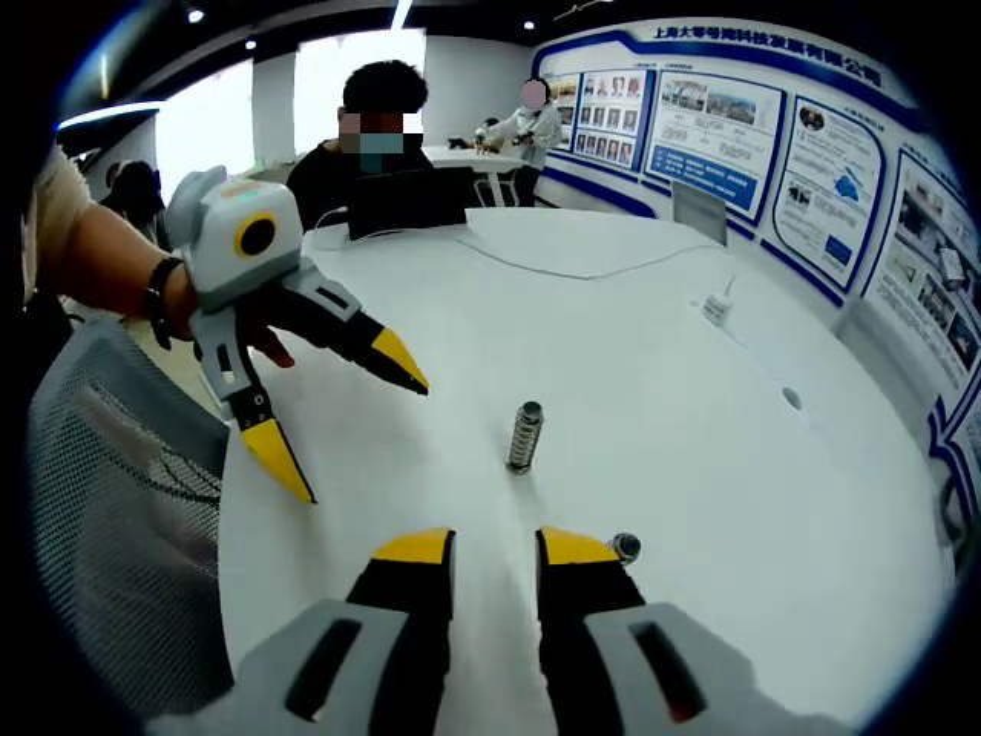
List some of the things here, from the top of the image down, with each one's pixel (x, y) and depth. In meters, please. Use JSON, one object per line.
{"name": "black laptop", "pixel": [426, 198], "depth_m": 0.513}
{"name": "gray mesh chair", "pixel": [693, 207], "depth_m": 1.158}
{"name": "white power adapter", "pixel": [716, 308], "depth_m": 0.370}
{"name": "small metal cylinder", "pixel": [529, 420], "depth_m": 0.176}
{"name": "small metal cylinder", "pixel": [624, 545], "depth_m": 0.120}

